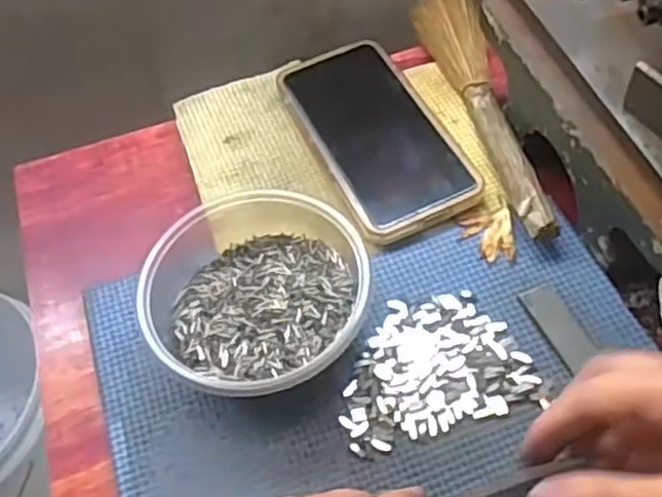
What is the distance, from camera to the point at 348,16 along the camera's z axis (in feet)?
2.209

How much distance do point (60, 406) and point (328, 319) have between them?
0.504 feet

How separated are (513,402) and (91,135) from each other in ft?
1.796

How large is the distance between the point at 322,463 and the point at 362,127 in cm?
21.2

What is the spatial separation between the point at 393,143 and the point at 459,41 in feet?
0.340

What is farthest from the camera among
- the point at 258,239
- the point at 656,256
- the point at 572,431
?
the point at 258,239

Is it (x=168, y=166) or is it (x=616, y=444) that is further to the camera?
(x=168, y=166)

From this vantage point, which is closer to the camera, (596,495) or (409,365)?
(596,495)

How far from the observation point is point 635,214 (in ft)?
1.142

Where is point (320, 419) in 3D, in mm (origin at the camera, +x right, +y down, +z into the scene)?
(-5, 85, 370)

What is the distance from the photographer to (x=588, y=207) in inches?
15.53

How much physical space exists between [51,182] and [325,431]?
0.262 meters

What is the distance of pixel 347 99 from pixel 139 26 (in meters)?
0.281

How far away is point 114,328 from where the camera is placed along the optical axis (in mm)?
414

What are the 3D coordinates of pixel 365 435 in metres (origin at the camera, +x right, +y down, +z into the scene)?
(0.017, 0.091, 0.361)

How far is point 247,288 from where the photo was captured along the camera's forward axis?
392 mm

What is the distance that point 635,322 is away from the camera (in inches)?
15.14

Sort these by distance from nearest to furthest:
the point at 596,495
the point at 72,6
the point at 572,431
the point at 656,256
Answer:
the point at 596,495
the point at 572,431
the point at 656,256
the point at 72,6

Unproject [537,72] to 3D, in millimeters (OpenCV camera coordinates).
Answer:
(114, -98, 405)

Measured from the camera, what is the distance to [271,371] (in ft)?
1.195

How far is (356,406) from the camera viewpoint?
37.0 centimetres

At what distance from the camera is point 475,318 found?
0.391m
